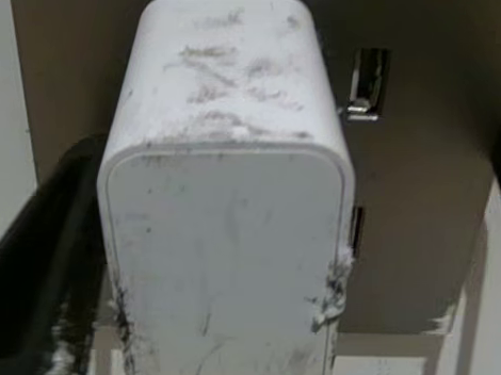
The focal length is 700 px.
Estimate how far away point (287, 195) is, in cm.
7.3
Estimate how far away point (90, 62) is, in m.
0.112
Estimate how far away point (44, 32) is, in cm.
10.9
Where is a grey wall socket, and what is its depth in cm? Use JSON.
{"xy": [439, 32], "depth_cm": 11.0}
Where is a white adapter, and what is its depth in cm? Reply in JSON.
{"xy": [226, 212], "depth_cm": 7.4}
